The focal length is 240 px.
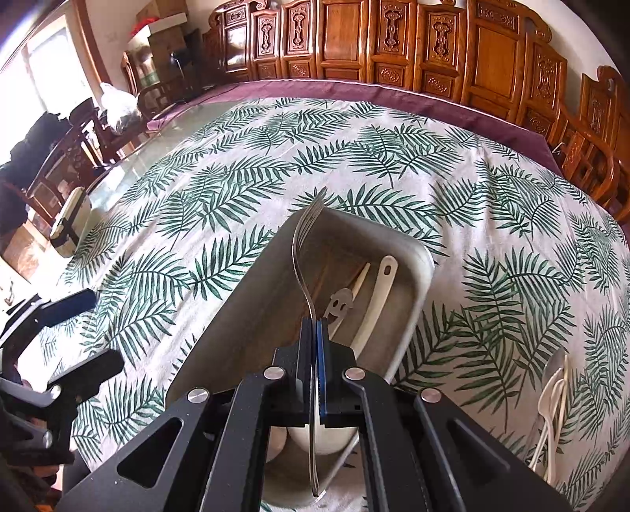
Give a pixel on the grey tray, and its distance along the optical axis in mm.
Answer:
[252, 299], 188 mm

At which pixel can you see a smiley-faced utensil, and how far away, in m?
(340, 302), 0.204 m

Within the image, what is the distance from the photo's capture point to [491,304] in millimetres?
188

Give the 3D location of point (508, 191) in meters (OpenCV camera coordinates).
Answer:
(0.296, -0.113, 0.266)

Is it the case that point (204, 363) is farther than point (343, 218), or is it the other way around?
point (343, 218)

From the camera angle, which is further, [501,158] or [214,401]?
[501,158]

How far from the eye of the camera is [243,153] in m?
0.37

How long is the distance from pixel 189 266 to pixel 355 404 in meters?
0.24

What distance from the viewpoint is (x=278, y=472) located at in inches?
5.35

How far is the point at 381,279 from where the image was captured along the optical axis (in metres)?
0.20

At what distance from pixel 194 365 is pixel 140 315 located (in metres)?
0.14

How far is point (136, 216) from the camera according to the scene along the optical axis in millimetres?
327

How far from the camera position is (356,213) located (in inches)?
10.48

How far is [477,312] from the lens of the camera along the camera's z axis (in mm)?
188

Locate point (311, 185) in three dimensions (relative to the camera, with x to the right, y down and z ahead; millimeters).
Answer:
(-2, -103, 300)

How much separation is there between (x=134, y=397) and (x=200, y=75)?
185.3 cm

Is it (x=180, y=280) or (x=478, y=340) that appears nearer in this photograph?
(x=478, y=340)

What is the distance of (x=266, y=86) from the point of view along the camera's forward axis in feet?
3.20

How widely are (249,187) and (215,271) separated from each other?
0.13 m

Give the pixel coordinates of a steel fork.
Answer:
[295,251]

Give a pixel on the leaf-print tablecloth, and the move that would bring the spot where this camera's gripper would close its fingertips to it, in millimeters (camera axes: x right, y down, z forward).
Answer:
(197, 205), offset (-168, -123, 184)

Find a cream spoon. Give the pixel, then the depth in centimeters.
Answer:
(378, 292), 20.1 centimeters
